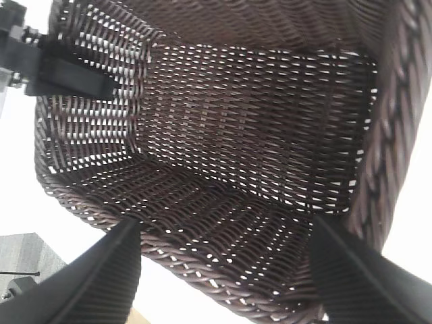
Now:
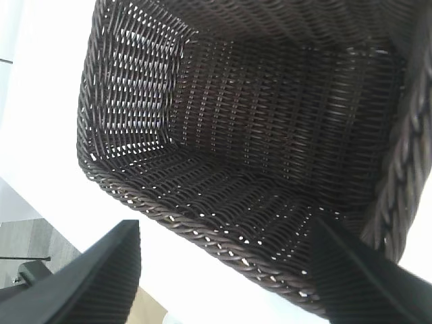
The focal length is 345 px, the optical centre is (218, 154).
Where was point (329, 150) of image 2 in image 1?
[302, 157]
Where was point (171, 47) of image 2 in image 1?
[137, 51]
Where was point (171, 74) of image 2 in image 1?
[137, 80]
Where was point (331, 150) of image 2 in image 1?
[303, 158]
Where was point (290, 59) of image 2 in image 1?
[260, 63]
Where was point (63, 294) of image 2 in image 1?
on the gripper
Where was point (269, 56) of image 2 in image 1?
[238, 60]
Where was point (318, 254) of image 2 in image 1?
on the gripper
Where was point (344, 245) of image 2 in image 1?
on the gripper
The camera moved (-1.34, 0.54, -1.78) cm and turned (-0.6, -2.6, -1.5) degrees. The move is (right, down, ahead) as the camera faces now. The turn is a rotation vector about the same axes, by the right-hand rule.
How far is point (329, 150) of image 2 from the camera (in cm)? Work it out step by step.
Same point in image 1: (302, 157)
Lens distortion: small
Corrected for the turn = (302, 157) rotated by (0.6, 2.6, 1.5) degrees = (319, 156)
Shift in x = 319 - 329 = -10 px
Pixels from centre = 319 - 218 = 101 px
Depth = (focal length * move right - pixels from centre * move ahead) / shift = (345 * (-1.34) - 101 * (-1.78)) / (-10) = (-462.3 - (-179.78)) / (-10) = -282.52 / (-10) = 28.3 cm
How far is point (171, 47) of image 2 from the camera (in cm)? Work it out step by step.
Same point in image 1: (137, 51)
Lens distortion: small
Corrected for the turn = (137, 51) rotated by (0.6, 2.6, 1.5) degrees = (156, 46)
Shift in x = 156 - 171 = -15 px
Pixels from centre = 156 - 218 = -62 px
Depth = (focal length * move right - pixels from centre * move ahead) / shift = (345 * (-1.34) - (-62) * (-1.78)) / (-15) = (-462.3 - 110.36) / (-15) = -572.66 / (-15) = 38.2 cm
